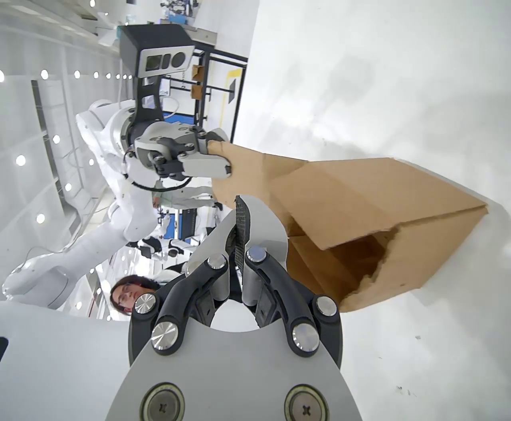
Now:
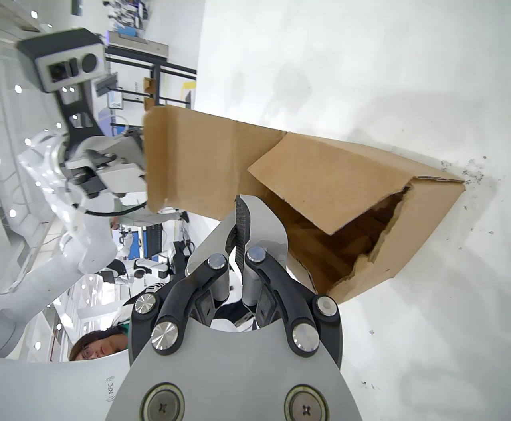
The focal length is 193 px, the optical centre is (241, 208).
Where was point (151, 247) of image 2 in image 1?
[185, 230]
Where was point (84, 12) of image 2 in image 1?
[138, 1]
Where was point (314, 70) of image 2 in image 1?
[380, 60]
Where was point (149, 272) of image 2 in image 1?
[181, 252]
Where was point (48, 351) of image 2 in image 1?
[87, 311]
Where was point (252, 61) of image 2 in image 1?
[308, 50]
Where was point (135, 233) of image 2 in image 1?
[172, 215]
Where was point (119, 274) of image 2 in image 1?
[155, 250]
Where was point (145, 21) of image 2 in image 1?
[195, 9]
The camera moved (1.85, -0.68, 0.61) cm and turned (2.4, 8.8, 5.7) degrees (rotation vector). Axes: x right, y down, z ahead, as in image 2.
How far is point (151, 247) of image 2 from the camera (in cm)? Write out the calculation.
In image 1: (185, 230)
Lens distortion: small
Without the rotation = (185, 230) rotated by (-2.4, -8.8, -5.7) degrees = (154, 247)
Disparity in x = 154 − 151 = 3 px, too small to triangulate
Depth by eye ≈ 281.5 cm
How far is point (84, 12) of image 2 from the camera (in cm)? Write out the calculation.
In image 1: (138, 1)
Lens distortion: too large to triangulate
Depth by eye ≈ 370.1 cm
